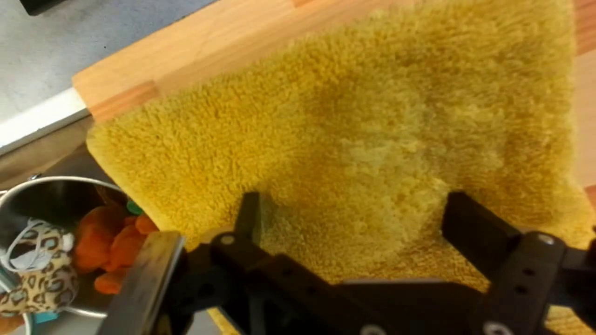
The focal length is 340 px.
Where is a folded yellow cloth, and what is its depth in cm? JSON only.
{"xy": [302, 125], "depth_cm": 14.3}
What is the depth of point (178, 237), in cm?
11.2
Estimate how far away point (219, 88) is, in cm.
13.5
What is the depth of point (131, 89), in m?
0.157
